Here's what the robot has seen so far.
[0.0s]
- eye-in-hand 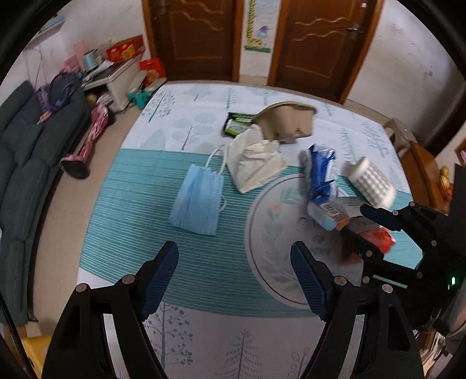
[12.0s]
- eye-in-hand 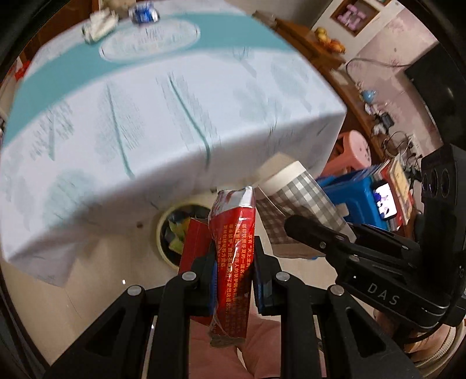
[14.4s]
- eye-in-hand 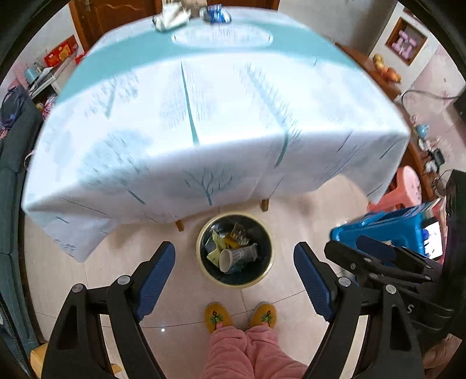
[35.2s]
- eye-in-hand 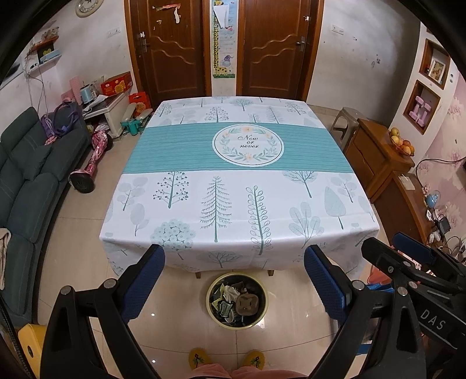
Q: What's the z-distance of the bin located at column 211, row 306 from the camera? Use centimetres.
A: 61.2 centimeters
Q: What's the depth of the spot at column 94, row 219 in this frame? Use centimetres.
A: 106.0 centimeters
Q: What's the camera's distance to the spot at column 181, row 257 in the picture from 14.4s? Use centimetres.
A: 73.3 centimeters
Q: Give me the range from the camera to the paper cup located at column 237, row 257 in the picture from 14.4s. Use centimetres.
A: 63.3 centimeters
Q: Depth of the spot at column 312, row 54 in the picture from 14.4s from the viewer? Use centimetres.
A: 24.0 centimeters
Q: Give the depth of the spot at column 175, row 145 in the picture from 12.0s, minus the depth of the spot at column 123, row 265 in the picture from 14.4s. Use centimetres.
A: -51.2 centimeters
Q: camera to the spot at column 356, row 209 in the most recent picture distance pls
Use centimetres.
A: 36.3 centimeters
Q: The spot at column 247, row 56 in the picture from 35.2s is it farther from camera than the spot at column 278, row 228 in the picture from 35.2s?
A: Yes
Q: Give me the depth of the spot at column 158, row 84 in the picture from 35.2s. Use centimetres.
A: 186.2 centimeters
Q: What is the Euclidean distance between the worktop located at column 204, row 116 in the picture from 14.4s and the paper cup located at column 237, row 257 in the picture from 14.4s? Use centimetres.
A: 56.0 centimeters
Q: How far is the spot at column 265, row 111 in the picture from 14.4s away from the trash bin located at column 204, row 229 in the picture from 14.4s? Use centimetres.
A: 43.2 centimeters
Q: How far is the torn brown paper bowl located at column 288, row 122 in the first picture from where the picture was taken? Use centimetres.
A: 22.9 centimeters
